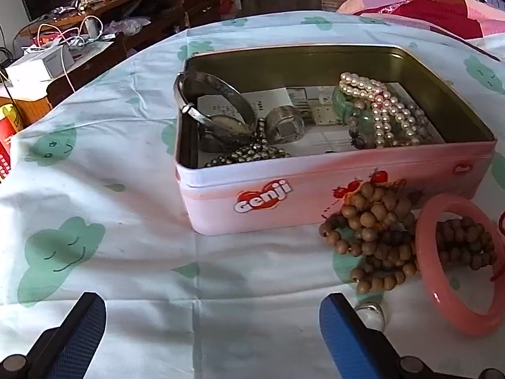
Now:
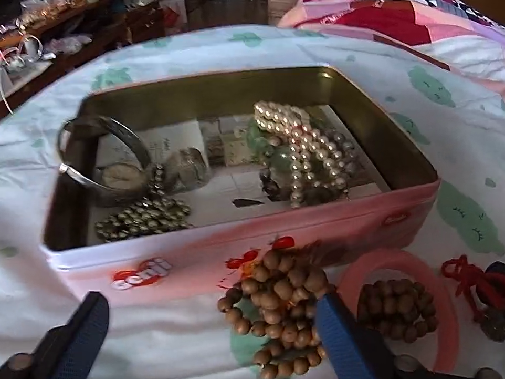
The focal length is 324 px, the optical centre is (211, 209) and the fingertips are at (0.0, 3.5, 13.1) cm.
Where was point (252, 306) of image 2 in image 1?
[349, 231]
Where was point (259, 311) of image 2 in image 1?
[356, 234]
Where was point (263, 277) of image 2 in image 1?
[361, 204]
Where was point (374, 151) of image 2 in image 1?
[439, 122]
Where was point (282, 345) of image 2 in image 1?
[373, 263]
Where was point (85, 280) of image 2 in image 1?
[212, 200]
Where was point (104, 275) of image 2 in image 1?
[231, 195]
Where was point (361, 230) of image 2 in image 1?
[436, 175]
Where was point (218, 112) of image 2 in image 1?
[303, 82]
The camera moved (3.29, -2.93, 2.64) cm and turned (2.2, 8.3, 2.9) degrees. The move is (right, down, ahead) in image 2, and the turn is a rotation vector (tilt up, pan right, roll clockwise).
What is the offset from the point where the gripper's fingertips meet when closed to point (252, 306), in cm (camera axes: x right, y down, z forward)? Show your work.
In image 1: (349, 231)
Lens distortion: small
Without the rotation = (349, 231) rotated by (-2.2, -8.3, -2.9) degrees = (298, 237)
Shift in y = 237 - 306 = -69 px
Pixels from centre = 237 - 209 = 28 px
Depth = (focal length * move down - pixels from centre * move ahead) / shift = (324 * (-2.93) - 28 * 2.64) / (-69) = (-949.32 - 73.92) / (-69) = -1023.24 / (-69) = 14.8 cm
Right of the camera ≈ 1.9 cm
Down from the camera ≈ 4.6 cm
From the fingertips = (right, down, depth) - fingertips = (1.9, 4.6, 14.8) - (0.0, 3.5, 13.1) = (1.9, 1.1, 1.7) cm
Between the fingers? maybe
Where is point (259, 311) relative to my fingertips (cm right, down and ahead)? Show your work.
In image 1: (356, 234)
Lens distortion: noticeable, but triangulation still works here
Without the rotation = (356, 234) rotated by (-2.2, -8.3, -2.9) degrees = (304, 239)
Shift in y = 239 - 311 = -72 px
Pixels from centre = 239 - 209 = 30 px
Depth = (focal length * move down - pixels from centre * move ahead) / shift = (324 * (-2.93) - 30 * 2.64) / (-72) = (-949.32 - 79.2) / (-72) = -1028.52 / (-72) = 14.3 cm
Right of the camera ≈ 2.2 cm
Down from the camera ≈ 4.7 cm
From the fingertips = (right, down, depth) - fingertips = (2.2, 4.7, 14.3) - (0.0, 3.5, 13.1) = (2.2, 1.2, 1.2) cm
Between the fingers? maybe
